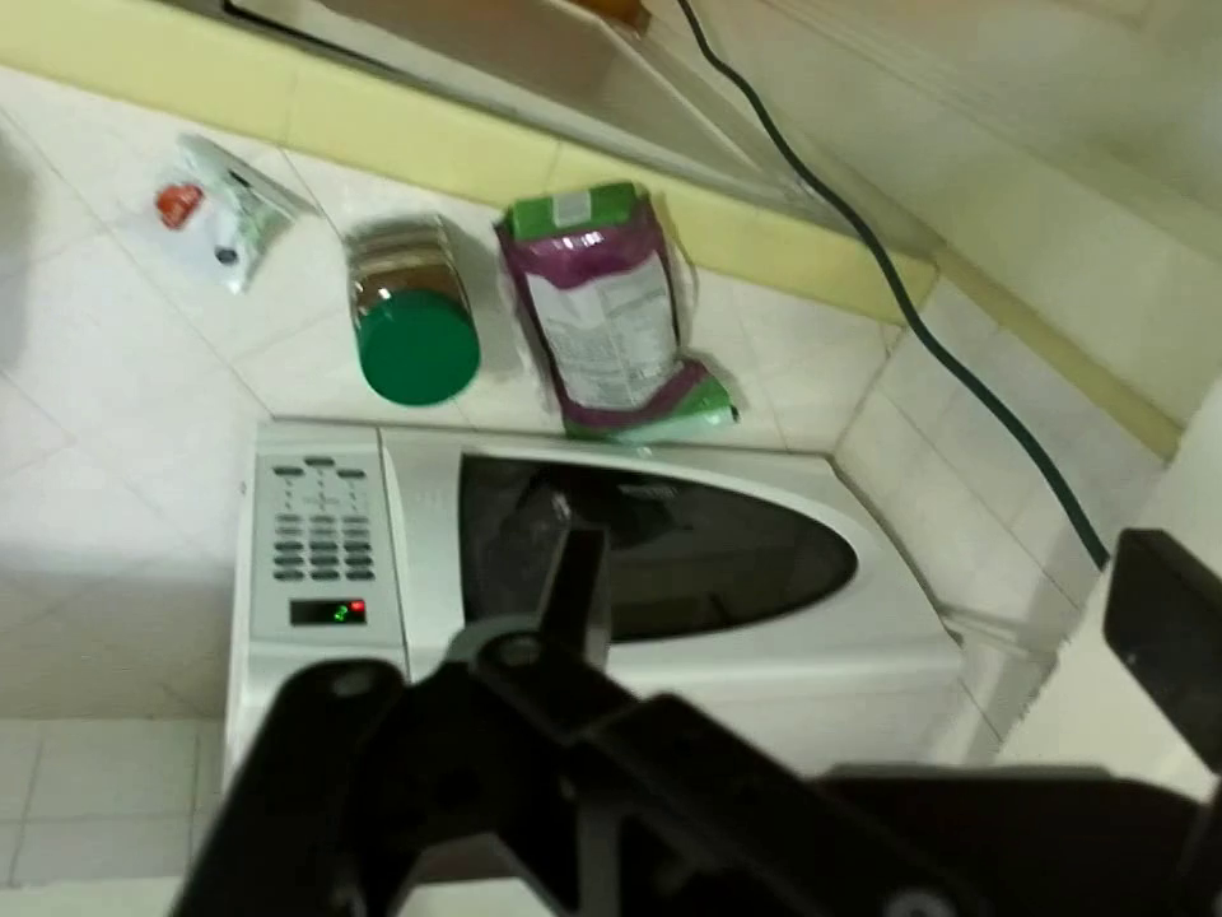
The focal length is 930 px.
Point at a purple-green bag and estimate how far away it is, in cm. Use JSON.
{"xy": [601, 320], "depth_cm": 61.3}
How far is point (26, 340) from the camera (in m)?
0.567
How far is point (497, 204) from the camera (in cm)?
60.9
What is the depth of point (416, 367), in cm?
52.6
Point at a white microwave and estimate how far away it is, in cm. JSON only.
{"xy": [686, 674], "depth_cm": 54.6}
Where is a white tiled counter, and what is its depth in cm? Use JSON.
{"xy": [136, 382], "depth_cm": 60.4}
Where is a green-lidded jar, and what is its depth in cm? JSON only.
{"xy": [416, 345], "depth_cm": 51.8}
